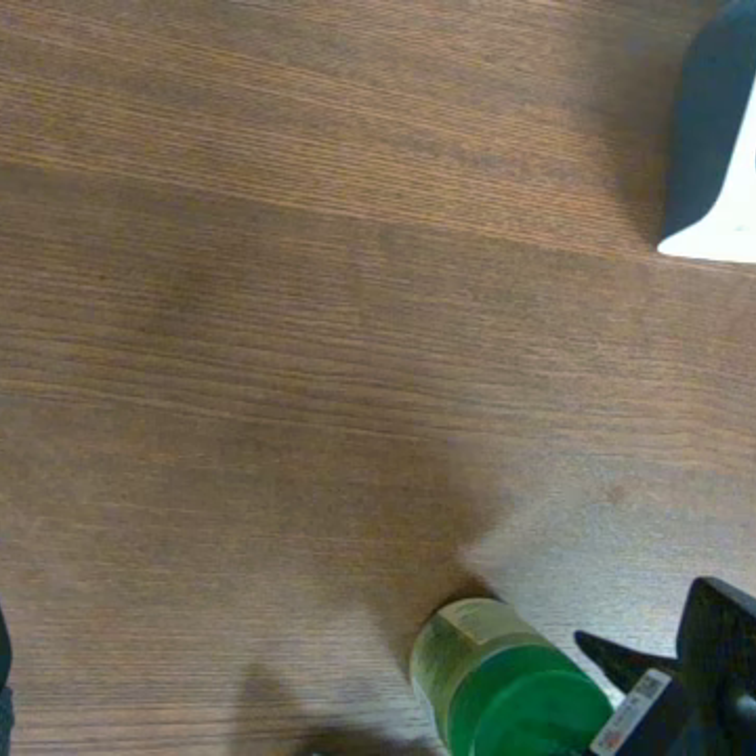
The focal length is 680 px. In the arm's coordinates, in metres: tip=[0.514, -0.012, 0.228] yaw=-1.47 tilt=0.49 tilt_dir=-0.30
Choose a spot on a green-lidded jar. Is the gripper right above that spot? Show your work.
Green-lidded jar: pixel (511, 702)
Going straight down, the gripper lands at: (246, 442)
Gap right in the image ~ 0.100 m
Gap up in the image ~ -0.096 m
Image right, in the arm's axes = (cos(yaw), sin(yaw)) = (cos(-1.47), sin(-1.47)) = (0.101, -0.995)
Image up, in the arm's axes = (-sin(yaw), cos(yaw)) = (0.995, 0.101)
Move = gap right * image right + gap up * image up = 0.100 * (0.101, -0.995) + (-0.096) * (0.995, 0.101) = (-0.085, -0.109) m
New position = tip + move = (0.514, -0.012) + (-0.085, -0.109) = (0.429, -0.121) m
Distance to move = sqrt((-0.085)**2 + (-0.109)**2) = 0.138 m
Lined up (within 0.02 m)? 0.138 >= 0.02, so no
